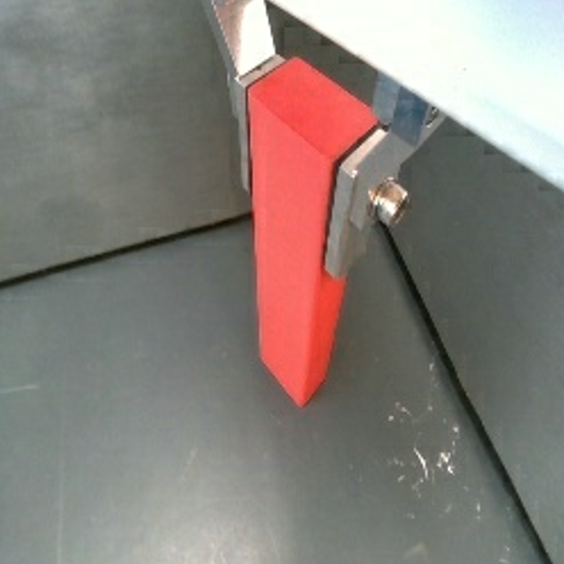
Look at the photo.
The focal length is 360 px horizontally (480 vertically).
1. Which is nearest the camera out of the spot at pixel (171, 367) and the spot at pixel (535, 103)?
The closer one is the spot at pixel (535, 103).
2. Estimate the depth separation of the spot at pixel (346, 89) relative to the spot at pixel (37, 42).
54 millimeters farther.
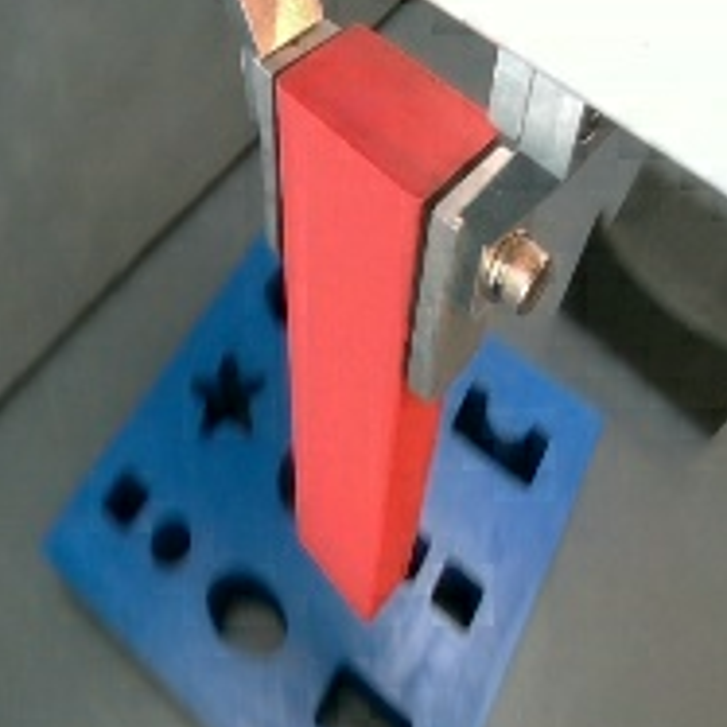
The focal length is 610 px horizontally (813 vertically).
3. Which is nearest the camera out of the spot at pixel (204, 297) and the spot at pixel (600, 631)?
The closer one is the spot at pixel (600, 631).
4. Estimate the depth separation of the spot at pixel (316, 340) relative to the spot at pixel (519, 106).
61 millimeters farther.
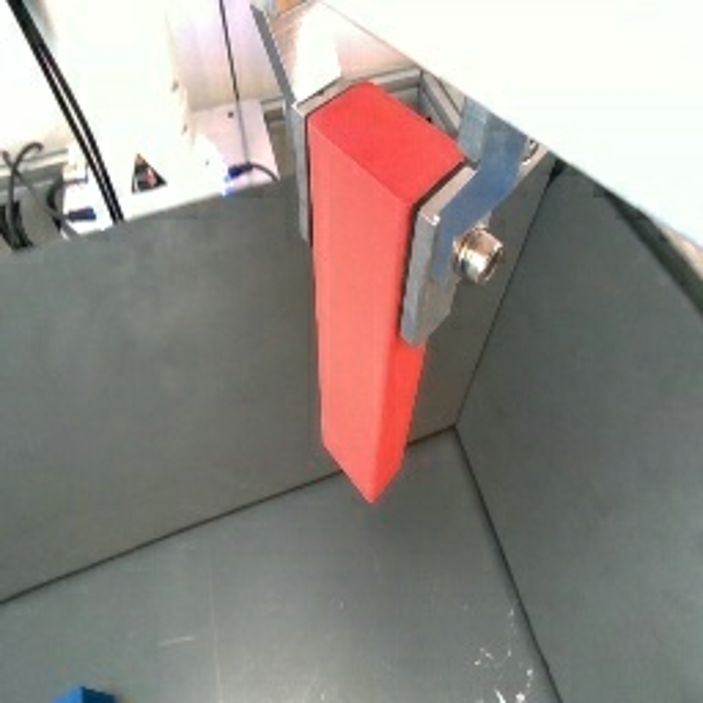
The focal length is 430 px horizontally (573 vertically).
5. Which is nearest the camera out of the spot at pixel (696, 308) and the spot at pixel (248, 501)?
The closer one is the spot at pixel (696, 308).
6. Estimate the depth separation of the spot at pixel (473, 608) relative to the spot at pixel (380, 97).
228 millimeters farther.
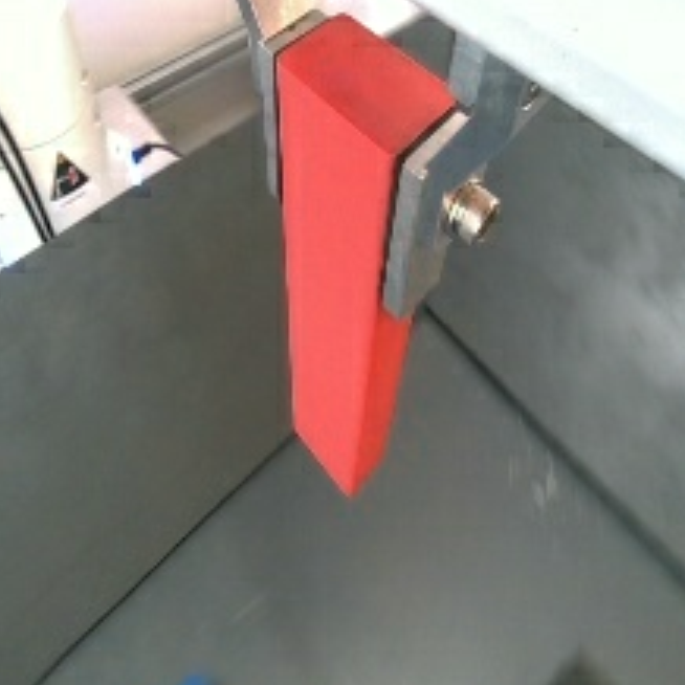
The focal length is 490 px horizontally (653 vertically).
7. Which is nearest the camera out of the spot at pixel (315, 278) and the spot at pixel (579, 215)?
The closer one is the spot at pixel (315, 278).
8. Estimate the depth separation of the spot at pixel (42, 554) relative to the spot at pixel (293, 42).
221 millimeters farther.
